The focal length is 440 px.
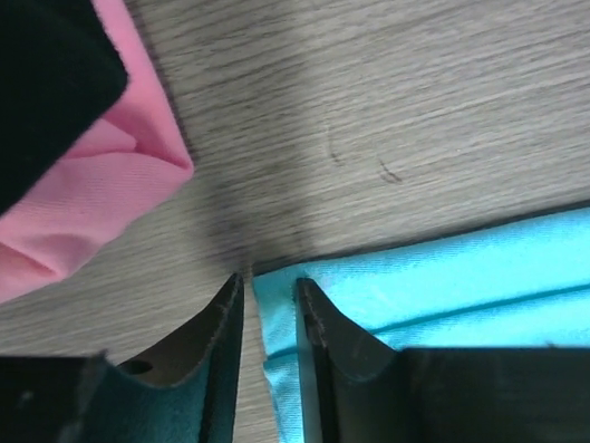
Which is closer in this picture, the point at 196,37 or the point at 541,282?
the point at 196,37

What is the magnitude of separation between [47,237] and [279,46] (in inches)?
3.05

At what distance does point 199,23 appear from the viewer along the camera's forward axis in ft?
0.384

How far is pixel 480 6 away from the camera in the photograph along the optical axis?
0.119 m

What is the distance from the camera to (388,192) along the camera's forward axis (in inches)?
5.55

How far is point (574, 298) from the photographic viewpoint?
156mm

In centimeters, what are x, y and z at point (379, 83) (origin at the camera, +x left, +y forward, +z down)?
(-2.4, 12.6, -4.0)

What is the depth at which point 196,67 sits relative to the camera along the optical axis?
4.79 inches

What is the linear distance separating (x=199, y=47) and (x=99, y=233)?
0.057 m

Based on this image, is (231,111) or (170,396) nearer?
(170,396)

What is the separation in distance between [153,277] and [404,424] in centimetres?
12.0

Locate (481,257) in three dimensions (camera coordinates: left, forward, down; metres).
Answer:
(-0.063, 0.149, 0.012)

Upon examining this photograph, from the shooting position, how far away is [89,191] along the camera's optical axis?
0.103 metres

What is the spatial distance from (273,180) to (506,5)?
0.080 m

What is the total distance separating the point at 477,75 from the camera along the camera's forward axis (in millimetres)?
127

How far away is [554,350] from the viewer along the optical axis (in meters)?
0.035

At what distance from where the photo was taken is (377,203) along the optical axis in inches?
5.61

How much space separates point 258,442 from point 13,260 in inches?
5.20

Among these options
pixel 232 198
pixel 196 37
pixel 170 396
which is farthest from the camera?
pixel 232 198

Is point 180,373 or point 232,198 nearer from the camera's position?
point 180,373

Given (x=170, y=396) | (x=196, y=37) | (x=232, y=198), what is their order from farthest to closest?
(x=232, y=198), (x=196, y=37), (x=170, y=396)

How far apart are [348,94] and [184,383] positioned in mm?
95

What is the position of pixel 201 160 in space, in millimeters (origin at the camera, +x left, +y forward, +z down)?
(29, 133, -19)
